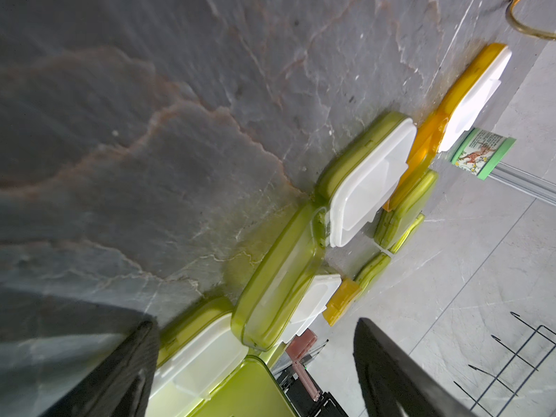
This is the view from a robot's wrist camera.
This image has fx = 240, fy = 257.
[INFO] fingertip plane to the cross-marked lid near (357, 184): 4.4 cm
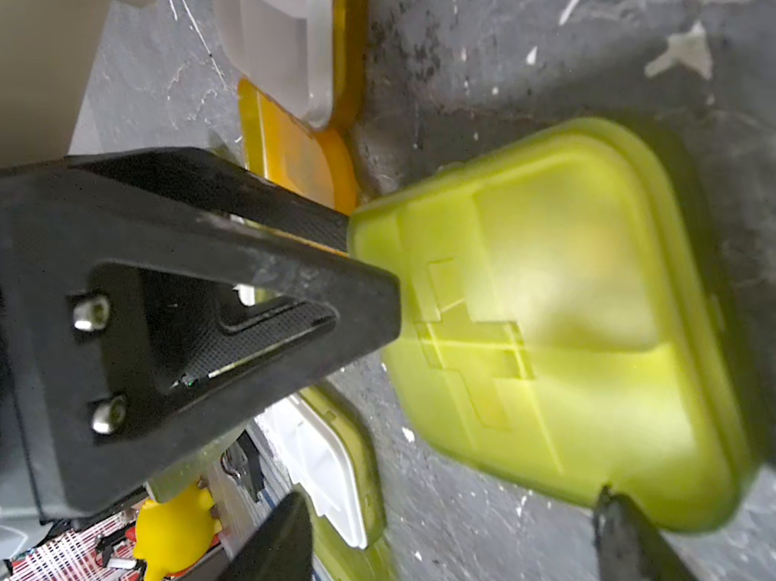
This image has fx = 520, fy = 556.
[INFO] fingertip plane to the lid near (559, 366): 1.8 cm
